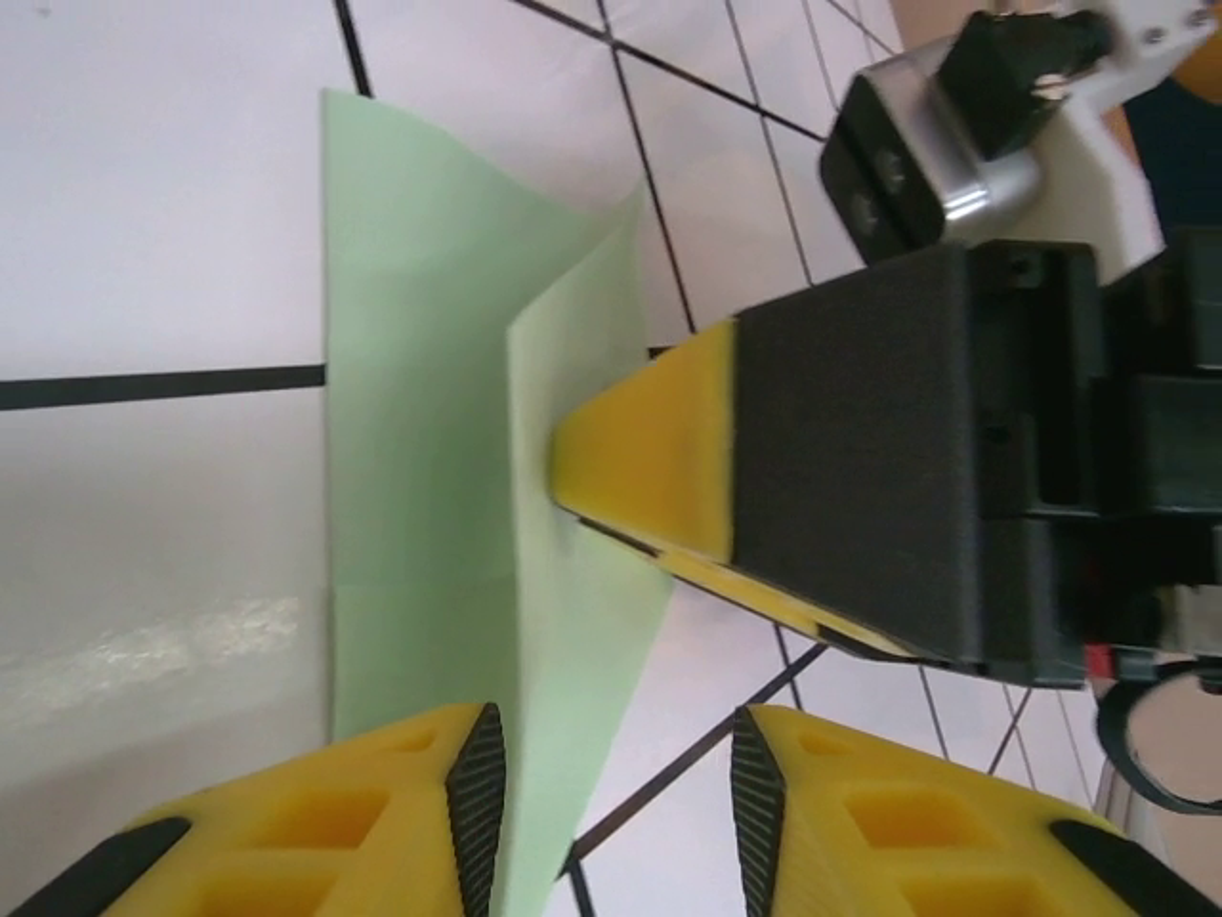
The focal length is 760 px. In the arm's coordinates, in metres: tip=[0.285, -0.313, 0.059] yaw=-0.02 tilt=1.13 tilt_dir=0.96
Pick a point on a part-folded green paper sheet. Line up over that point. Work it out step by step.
Part-folded green paper sheet: at (485, 300)
Where the gripper would land: (385, 745)
Error right in the image ≈ 0.011 m
Error up in the image ≈ 0.091 m
Image right, in the arm's axes = (cos(yaw), sin(yaw)) = (cos(-0.02), sin(-0.02)) = (1.000, -0.020)
Image up, in the arm's axes = (-sin(yaw), cos(yaw)) = (0.020, 1.000)
Move = error right * image right + error up * image up = 0.011 * (1.000, -0.020) + 0.091 * (0.020, 1.000) = (0.013, 0.091) m
New position = tip + move = (0.285, -0.313) + (0.013, 0.091) = (0.298, -0.222) m
Length of the move = sqrt(0.013^2 + 0.091^2) = 0.092 m
Already lined up (within 0.02 m)? 0.092 >= 0.02, so no
